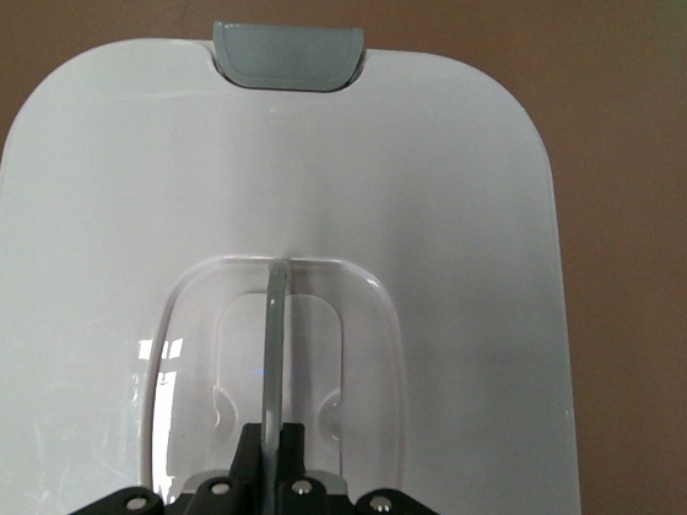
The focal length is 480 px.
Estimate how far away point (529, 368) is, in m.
0.186
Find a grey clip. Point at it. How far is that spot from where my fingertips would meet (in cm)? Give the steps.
Where the fingertips would meet: pixel (272, 453), depth ≈ 16.4 cm
Grey clip: pixel (261, 57), depth ≈ 20.3 cm
Ahead = object depth - fingertip depth = 20.3 - 16.4 = 3.9 cm
Right of the fingertips ≈ -0.7 cm
Down from the fingertips ≈ -15.5 cm
Distance = sqrt(ahead^2 + right^2 + down^2) = sqrt(3.9^2 + (-0.7)^2 + (-15.5)^2) = 16.0 cm
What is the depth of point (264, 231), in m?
0.201
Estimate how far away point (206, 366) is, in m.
0.192
